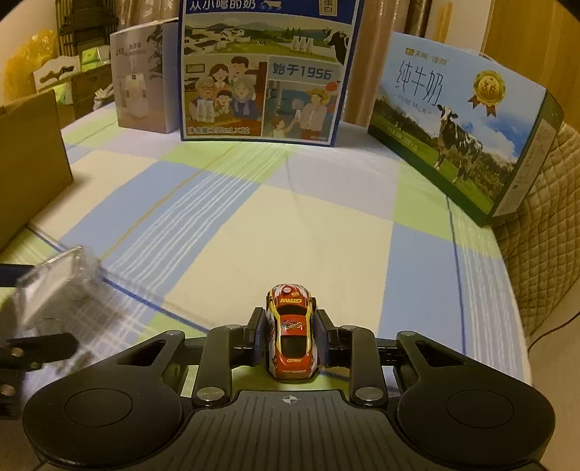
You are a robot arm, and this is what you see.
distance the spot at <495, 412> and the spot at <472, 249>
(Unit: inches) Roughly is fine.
Around 11in
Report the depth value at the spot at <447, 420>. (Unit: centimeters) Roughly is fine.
Around 4cm
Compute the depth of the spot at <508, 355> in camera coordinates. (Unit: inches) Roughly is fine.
Around 6in
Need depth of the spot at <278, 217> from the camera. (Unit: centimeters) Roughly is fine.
Around 25cm
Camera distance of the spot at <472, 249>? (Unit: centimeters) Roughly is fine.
Around 25cm
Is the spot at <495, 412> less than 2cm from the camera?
No
